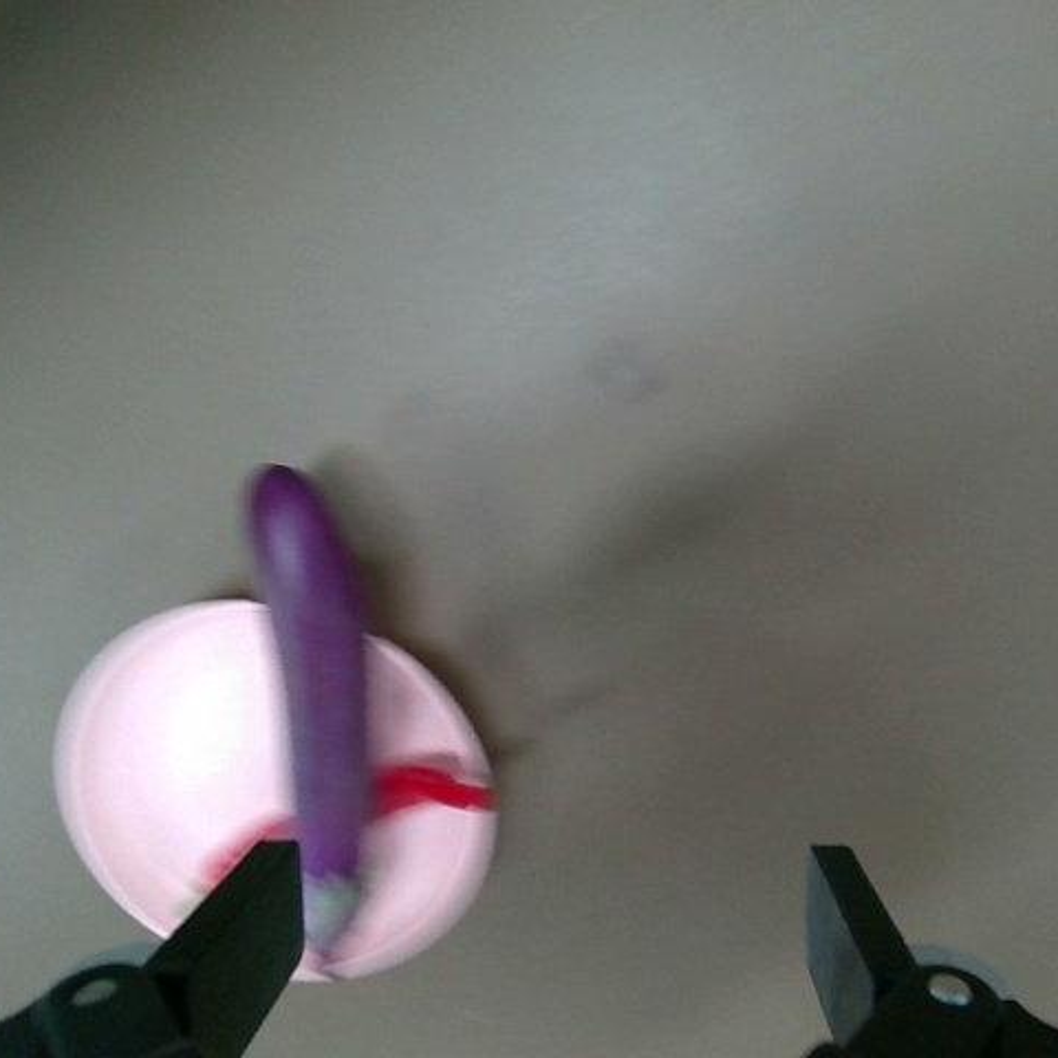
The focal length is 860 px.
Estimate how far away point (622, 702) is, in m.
0.406
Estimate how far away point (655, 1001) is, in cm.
45.0
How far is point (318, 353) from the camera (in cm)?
36.7
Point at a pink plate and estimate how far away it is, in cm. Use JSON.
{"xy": [144, 748], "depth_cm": 40.9}
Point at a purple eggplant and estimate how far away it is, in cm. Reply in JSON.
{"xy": [311, 660], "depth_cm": 34.2}
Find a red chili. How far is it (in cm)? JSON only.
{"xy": [433, 787], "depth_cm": 39.5}
